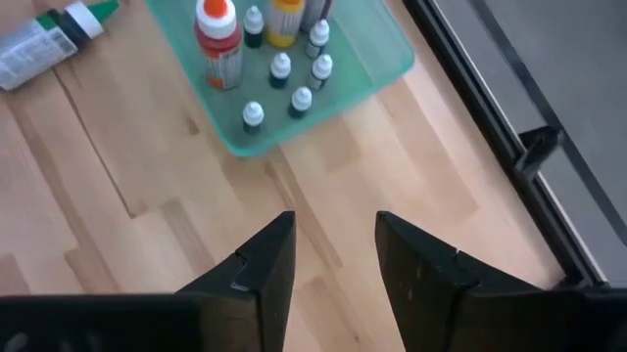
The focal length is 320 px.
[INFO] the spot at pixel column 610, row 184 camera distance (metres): 1.478
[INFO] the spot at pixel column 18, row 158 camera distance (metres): 0.267
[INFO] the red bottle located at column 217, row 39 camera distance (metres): 0.233
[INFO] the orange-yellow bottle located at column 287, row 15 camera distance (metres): 0.280
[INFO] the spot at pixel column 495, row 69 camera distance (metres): 1.470
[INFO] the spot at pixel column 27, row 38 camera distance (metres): 0.253
